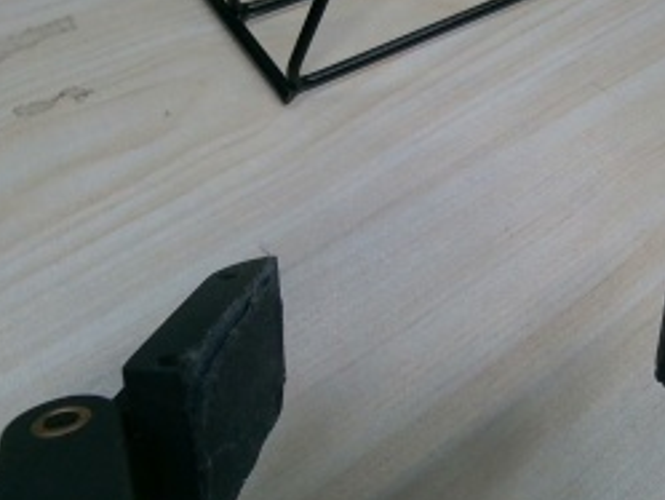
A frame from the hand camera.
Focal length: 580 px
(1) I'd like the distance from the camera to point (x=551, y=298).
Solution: 5.4 inches
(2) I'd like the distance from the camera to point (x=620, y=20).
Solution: 7.2 inches
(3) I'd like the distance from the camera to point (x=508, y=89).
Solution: 6.6 inches
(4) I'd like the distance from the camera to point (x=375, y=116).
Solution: 6.4 inches
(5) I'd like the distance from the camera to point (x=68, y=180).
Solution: 6.1 inches
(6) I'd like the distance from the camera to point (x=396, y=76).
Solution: 6.7 inches
